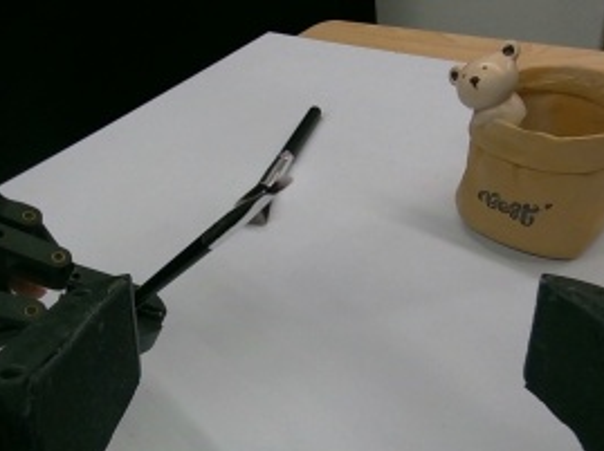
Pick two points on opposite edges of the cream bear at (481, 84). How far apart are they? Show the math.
Physical size: about 2.7 cm
Edge pixels: (457, 87), (517, 82)
Size in pixels = sqrt((517 - 457)^2 + (87 - 82)^2) = 60 px
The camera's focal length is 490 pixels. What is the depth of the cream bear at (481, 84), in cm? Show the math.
Depth = focal length * physical size / size in pixels = 490 * 2.7 / 60 = 22.1 cm
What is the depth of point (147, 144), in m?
0.475
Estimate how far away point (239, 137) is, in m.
0.442
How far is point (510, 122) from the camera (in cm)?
23.1
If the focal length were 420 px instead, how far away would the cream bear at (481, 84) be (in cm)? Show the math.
Depth = focal length * physical size / size in pixels = 420 * 2.7 / 60 = 18.9 cm
